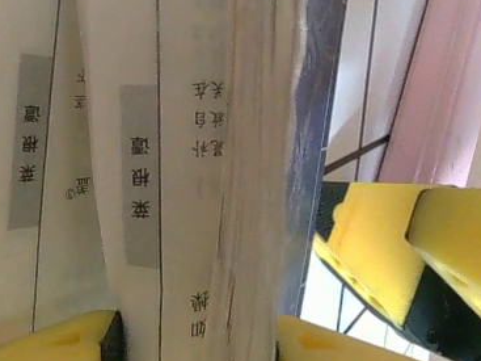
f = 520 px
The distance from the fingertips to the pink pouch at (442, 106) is 21.8 centimeters.
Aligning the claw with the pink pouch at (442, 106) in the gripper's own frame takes 12.9 centimeters right and 2.4 centimeters down.
